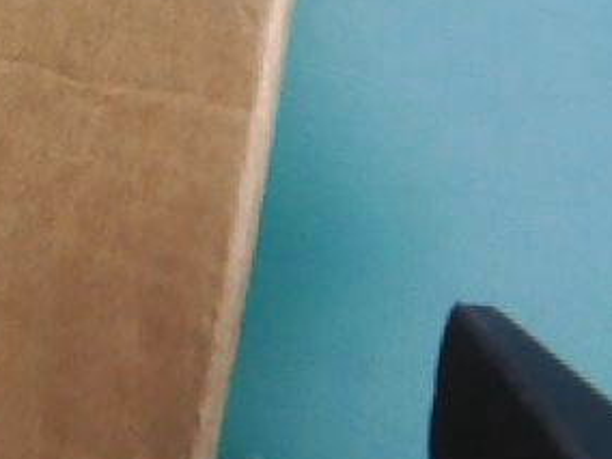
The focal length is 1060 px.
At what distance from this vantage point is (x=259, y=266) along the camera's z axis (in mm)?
258

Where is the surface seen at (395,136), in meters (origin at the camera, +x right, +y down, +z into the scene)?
(0.021, -0.022, 0.257)

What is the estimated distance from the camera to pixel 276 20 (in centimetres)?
12.9

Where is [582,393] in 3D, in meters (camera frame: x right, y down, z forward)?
(0.025, 0.015, 0.104)

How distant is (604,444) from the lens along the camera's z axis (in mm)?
95

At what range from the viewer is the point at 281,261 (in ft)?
0.847

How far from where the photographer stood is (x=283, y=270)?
0.848 ft

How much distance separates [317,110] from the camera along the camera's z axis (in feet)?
0.838

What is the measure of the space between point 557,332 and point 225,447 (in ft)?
0.270

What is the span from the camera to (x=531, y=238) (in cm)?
26.1

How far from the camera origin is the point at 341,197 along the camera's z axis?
0.258 m

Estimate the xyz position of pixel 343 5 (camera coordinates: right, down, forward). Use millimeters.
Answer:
(9, -54, 254)

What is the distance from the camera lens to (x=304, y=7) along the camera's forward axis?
253 millimetres
